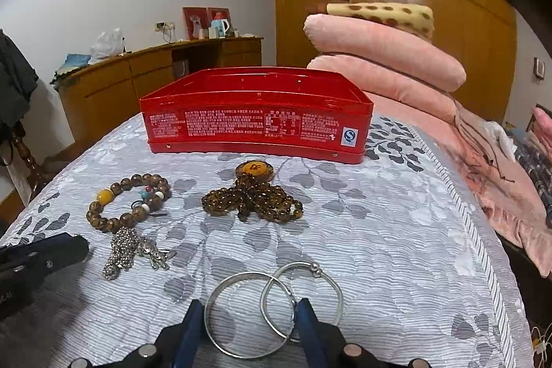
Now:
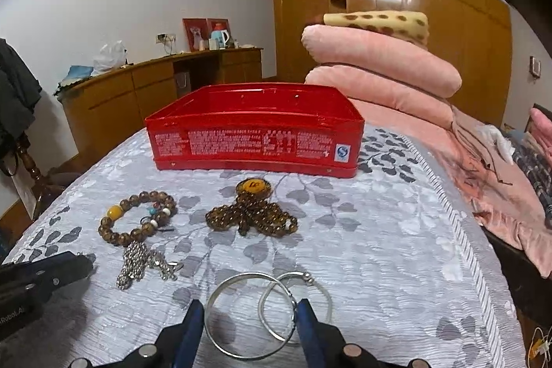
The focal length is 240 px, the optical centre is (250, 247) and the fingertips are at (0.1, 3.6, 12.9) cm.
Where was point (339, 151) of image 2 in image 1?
[346, 135]
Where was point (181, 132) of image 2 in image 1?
[178, 112]
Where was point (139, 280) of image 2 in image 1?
[128, 270]
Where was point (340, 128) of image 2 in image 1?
[347, 110]
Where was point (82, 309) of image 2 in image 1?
[65, 302]
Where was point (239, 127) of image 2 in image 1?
[240, 107]
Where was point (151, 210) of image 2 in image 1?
[143, 193]
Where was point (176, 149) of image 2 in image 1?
[171, 130]
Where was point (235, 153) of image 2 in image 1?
[235, 134]
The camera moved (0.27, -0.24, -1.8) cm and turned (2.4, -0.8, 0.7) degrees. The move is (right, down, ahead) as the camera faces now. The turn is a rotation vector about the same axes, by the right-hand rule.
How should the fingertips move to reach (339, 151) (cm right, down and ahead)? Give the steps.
Same point in image 1: (346, 135)
Lens distortion: too large to triangulate
Estimated depth ≈ 22.1 cm
Right of the camera ≈ 9.1 cm
Down from the camera ≈ -9.9 cm
From the fingertips = (right, down, depth) − fingertips = (9.1, -9.9, 22.1) − (0.1, 3.6, 12.9) = (9.0, -13.5, 9.2) cm
Between the fingers? no
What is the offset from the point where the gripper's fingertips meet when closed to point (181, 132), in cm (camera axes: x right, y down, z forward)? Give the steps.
Same point in image 1: (178, 112)
Lens distortion: too large to triangulate
Estimated depth ≈ 23.5 cm
Right of the camera ≈ -7.6 cm
Down from the camera ≈ -12.8 cm
From the fingertips = (right, down, depth) − fingertips = (-7.6, -12.8, 23.5) − (0.1, 3.6, 12.9) = (-7.7, -16.4, 10.6) cm
Between the fingers? no
